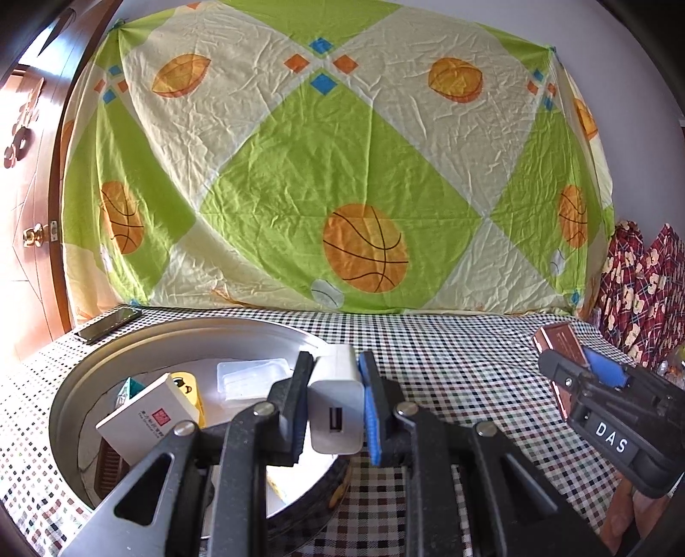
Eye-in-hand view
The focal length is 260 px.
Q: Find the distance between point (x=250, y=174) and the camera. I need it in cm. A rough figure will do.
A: 41 cm
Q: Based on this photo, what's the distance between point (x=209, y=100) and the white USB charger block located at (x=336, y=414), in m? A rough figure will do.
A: 0.54 m
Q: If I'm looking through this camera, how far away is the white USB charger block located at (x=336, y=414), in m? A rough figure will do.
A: 0.09 m
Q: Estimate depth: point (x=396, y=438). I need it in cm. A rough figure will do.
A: 7 cm
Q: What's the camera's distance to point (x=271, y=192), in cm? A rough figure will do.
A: 42 cm
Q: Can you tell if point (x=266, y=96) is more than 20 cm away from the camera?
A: Yes
